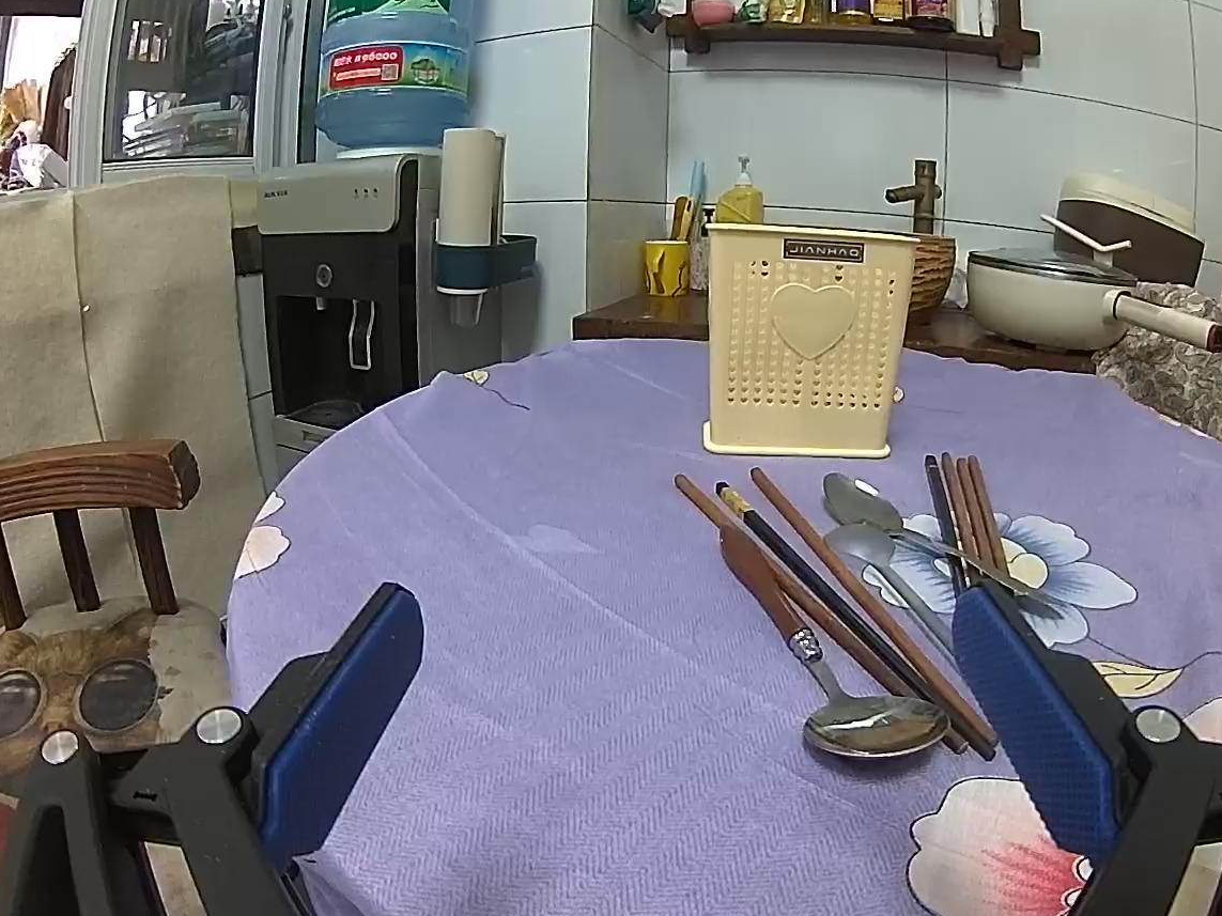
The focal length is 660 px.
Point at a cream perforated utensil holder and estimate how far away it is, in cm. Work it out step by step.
Pixel: (806, 305)
Edge pixels: (710, 338), (901, 344)
Size in the image = sqrt((901 - 710)**2 + (344 - 338)**2) = 191 px
True size ~ 13.0 cm
Distance from the camera = focal length * true size / size in the image = 660 * 13.0 / 191 = 44.9 cm
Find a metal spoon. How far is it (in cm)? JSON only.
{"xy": [860, 542], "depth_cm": 31.7}
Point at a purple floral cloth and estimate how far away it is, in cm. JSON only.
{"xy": [592, 845], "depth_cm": 15.0}
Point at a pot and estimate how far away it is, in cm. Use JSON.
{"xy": [1026, 295], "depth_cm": 82.5}
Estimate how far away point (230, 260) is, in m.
0.851
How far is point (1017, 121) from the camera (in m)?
1.146
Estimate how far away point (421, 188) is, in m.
0.832
